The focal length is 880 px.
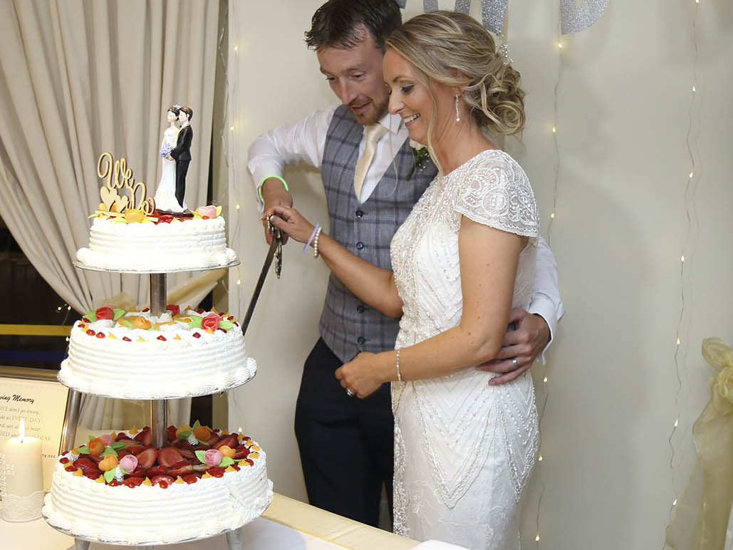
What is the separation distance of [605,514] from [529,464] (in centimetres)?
79

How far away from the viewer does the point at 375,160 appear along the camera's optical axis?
238cm

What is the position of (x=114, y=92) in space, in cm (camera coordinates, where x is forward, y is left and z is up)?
(294, 83, 60)

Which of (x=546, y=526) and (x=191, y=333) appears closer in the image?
(x=191, y=333)

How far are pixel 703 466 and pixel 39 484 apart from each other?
1719 mm

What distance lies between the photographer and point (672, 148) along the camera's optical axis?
8.13 feet

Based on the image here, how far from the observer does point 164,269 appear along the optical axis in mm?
1452

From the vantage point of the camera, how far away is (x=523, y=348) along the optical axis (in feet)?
6.55

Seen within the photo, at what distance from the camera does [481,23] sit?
8.34 feet

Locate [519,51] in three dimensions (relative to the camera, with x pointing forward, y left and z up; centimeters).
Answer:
(258, -45, 66)

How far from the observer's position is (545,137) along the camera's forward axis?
258cm

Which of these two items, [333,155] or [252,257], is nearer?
[333,155]

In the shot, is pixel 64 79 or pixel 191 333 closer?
pixel 191 333

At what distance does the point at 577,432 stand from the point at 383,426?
628 millimetres

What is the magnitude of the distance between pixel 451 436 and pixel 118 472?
0.76 m

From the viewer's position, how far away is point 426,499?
1947 millimetres

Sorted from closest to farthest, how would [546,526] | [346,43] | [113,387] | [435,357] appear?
[113,387] < [435,357] < [346,43] < [546,526]

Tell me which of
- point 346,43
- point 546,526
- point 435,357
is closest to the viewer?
point 435,357

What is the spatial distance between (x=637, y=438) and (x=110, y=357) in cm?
174

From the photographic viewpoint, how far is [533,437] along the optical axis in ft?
6.68

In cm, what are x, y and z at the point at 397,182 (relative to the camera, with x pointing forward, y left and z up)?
(233, -8, 25)

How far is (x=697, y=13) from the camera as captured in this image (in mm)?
2413

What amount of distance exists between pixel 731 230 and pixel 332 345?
118 cm
